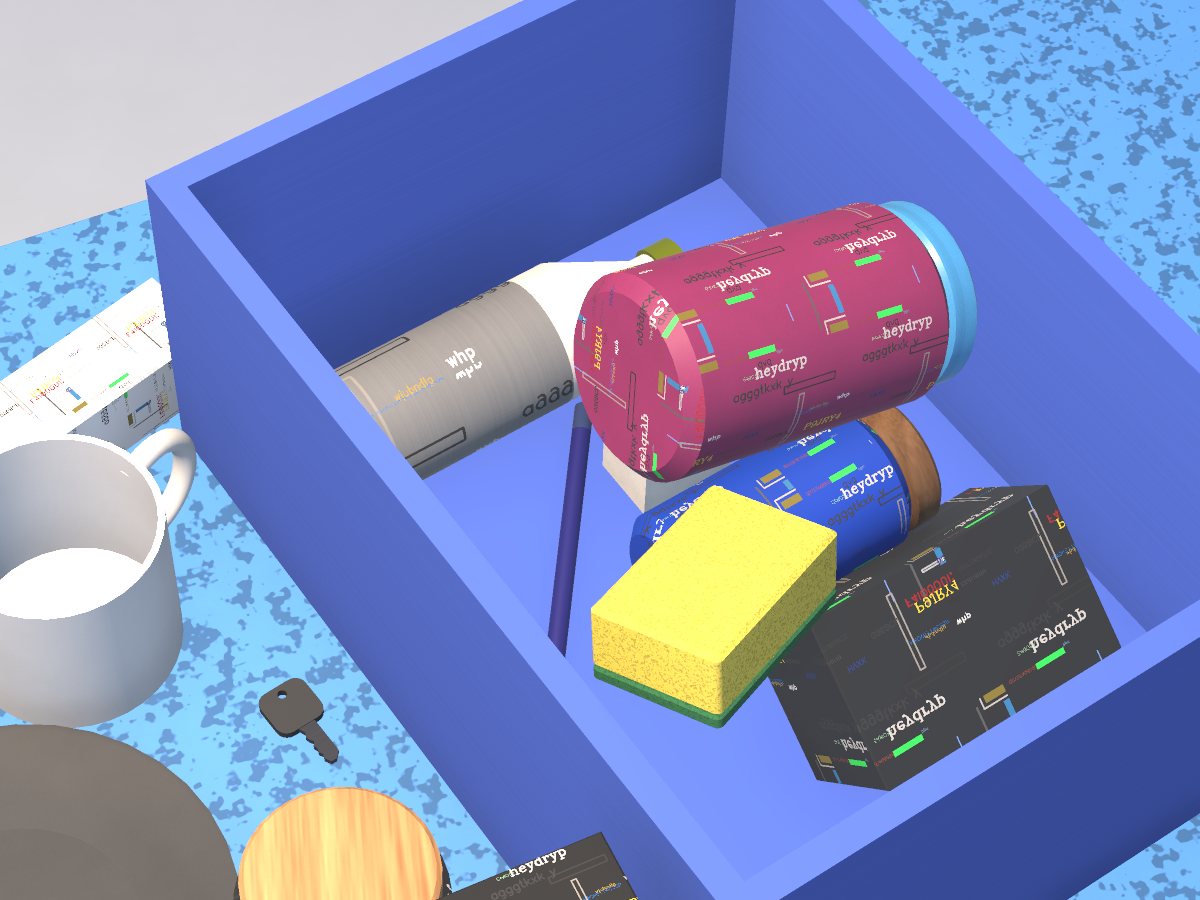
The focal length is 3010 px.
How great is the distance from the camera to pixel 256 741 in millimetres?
1248

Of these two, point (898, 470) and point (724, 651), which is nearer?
point (724, 651)

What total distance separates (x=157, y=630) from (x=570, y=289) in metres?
0.236

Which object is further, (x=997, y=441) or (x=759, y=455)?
(x=997, y=441)

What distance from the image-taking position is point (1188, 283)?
1.407 metres

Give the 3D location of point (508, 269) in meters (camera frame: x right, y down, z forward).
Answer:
(-0.042, -0.083, 1.381)

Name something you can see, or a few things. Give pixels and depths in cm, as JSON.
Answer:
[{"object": "jar", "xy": [772, 336], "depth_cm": 112.8}, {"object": "sponge", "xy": [714, 606], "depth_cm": 109.3}]

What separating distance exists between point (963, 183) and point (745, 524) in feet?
0.667

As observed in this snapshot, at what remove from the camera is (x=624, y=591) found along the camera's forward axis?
1102mm

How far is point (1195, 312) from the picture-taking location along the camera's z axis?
1.396m

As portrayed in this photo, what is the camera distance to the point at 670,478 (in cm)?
114.3

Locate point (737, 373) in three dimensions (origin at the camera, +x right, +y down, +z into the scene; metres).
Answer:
(0.051, -0.028, 1.119)

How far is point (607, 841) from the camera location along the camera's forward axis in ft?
3.579

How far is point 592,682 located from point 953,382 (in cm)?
21.4

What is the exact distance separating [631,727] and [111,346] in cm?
28.6

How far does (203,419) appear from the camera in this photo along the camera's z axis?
1.299 metres

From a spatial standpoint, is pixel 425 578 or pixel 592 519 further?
pixel 592 519

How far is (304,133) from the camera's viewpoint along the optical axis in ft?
4.014
